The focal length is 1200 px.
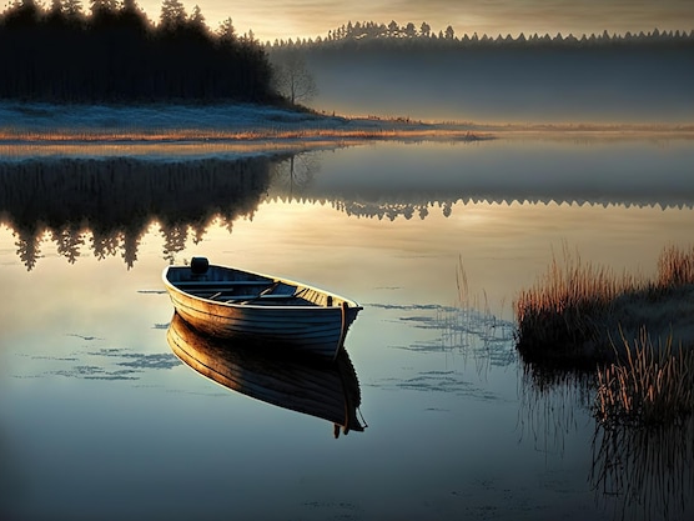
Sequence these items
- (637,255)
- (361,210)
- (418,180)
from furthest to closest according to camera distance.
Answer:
(418,180)
(361,210)
(637,255)

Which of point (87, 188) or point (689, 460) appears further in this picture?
point (87, 188)

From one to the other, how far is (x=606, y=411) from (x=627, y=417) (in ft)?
1.08

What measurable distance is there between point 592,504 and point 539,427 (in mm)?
2547

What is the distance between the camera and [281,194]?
48.4 metres

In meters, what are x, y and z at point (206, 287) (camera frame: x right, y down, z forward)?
(-2.23, 0.44, 19.02)

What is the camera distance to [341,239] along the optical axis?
3266 centimetres

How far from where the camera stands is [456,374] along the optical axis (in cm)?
1574

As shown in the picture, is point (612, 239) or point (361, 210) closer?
point (612, 239)

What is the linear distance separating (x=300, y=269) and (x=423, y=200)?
20666 mm

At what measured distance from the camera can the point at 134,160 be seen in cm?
6997

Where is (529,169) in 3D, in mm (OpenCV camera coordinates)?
(10621, -5292, 69424)

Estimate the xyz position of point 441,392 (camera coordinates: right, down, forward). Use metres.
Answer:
(1.17, 1.64, 14.80)

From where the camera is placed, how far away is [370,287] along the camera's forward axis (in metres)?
23.1

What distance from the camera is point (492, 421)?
13.6 meters

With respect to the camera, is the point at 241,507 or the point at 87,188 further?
the point at 87,188

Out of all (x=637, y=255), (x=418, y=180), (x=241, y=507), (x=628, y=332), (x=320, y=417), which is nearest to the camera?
(x=241, y=507)

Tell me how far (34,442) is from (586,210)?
107 feet

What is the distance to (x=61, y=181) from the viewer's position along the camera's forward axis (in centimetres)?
5209

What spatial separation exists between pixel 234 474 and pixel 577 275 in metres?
7.54

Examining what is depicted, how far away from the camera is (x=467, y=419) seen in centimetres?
1362

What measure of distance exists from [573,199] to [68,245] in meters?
23.6

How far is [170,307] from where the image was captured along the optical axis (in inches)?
811
